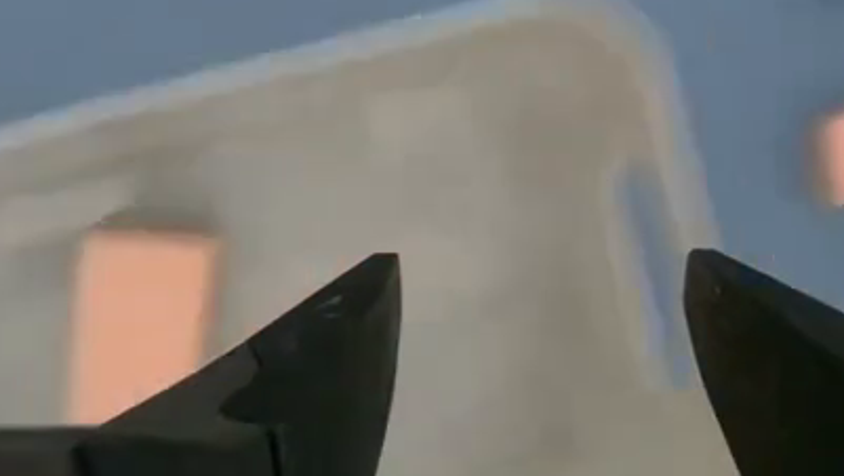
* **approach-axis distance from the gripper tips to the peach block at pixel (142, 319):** 1.5 in
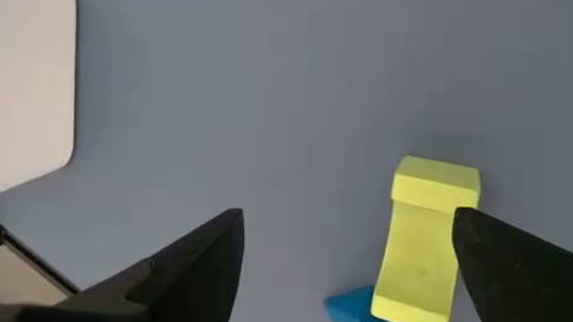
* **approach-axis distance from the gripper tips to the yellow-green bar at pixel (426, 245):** 1.7 in
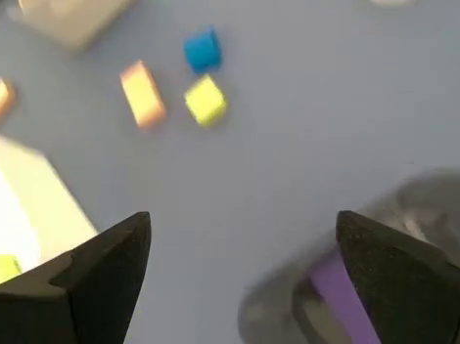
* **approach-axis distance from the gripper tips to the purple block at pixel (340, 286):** 2.9 in
